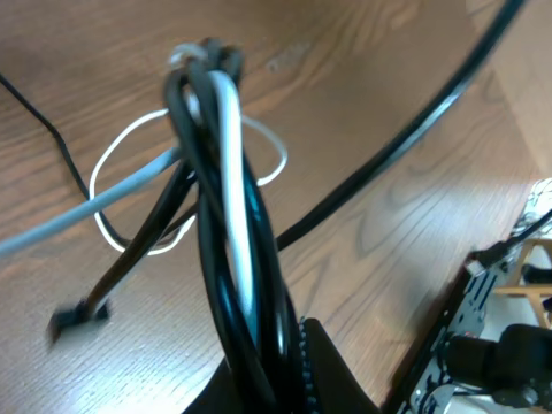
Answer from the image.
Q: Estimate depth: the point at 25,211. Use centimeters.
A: 29.3
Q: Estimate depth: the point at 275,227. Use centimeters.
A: 41.8
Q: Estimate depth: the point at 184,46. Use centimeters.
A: 38.2
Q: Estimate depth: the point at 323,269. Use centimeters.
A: 44.9
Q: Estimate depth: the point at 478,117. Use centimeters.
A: 71.0
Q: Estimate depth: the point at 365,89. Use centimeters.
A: 53.4
